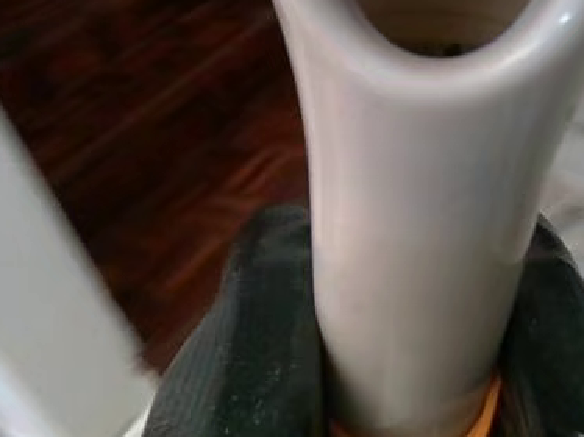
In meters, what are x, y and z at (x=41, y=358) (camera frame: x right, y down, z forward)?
(-0.299, 0.167, 0.798)

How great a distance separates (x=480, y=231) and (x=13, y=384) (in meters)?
0.838

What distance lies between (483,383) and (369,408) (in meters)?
0.012

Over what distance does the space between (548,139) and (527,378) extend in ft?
0.075

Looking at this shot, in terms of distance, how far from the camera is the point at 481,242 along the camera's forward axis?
55 mm

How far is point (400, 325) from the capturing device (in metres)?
0.060

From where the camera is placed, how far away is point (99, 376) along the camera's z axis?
2.791ft

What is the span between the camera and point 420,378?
0.063m

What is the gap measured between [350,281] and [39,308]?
0.798m

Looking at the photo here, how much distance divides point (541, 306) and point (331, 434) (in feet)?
0.086

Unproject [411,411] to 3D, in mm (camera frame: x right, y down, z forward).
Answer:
(12, 20, 66)

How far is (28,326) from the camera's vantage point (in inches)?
30.90

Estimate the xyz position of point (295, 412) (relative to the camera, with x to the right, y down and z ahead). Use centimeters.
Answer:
(0.0, 1.7, 5.8)

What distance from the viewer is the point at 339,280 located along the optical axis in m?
0.060

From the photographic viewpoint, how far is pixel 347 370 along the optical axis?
66mm

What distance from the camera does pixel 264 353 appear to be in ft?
0.199

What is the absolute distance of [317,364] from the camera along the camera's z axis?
63mm
